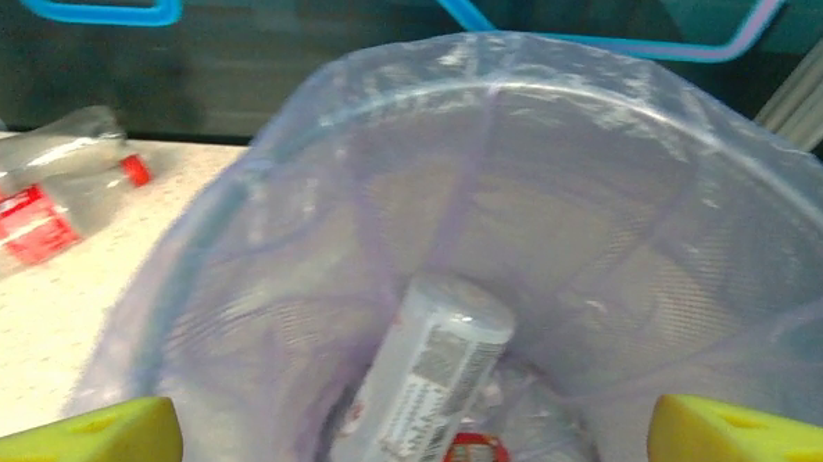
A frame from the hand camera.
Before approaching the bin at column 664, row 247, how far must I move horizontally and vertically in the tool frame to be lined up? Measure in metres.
Right by 0.122 metres and down by 0.054 metres.

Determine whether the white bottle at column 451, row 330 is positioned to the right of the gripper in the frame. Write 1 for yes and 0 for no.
1

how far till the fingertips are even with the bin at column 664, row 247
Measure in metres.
About 0.160 metres.

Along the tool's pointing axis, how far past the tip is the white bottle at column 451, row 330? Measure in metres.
About 0.177 metres.

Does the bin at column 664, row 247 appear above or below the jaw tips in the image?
Above.

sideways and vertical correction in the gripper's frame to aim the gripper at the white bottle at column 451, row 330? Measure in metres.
Right by 0.023 metres and down by 0.116 metres.

